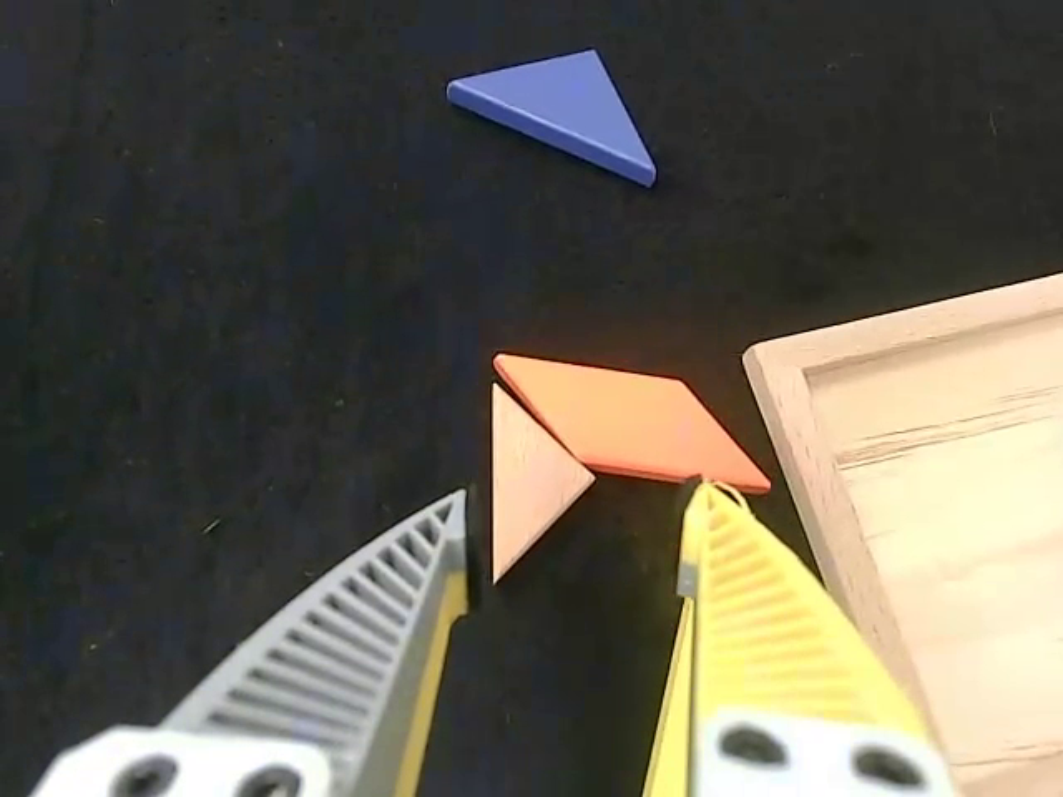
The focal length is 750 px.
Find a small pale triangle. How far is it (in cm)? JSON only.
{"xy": [529, 479], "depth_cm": 17.8}
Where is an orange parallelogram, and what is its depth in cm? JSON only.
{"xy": [631, 420], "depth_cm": 18.9}
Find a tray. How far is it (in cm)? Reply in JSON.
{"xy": [930, 480], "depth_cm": 19.6}
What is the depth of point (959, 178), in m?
0.231
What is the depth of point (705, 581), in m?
0.105
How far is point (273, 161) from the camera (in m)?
0.212
